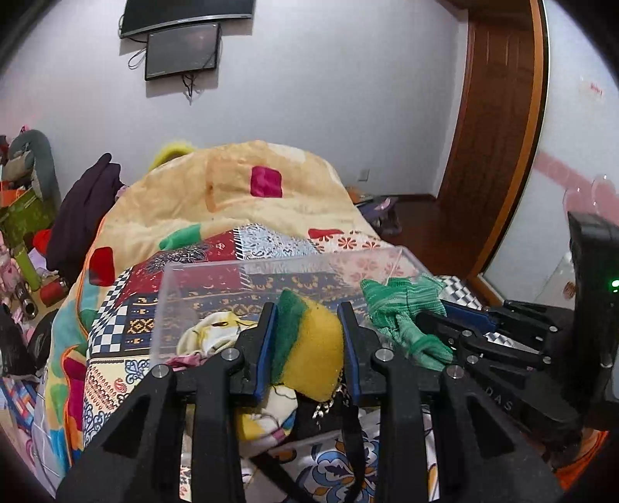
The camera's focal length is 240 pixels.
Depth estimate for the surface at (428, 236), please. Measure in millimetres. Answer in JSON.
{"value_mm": 1591}
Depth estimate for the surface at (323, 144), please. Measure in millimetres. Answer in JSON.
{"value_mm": 1443}
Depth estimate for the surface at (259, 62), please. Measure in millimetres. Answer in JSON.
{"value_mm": 982}
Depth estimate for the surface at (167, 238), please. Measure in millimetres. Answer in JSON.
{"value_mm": 415}
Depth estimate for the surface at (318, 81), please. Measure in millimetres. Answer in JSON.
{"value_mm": 1158}
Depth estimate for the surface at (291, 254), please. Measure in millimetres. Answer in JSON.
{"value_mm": 392}
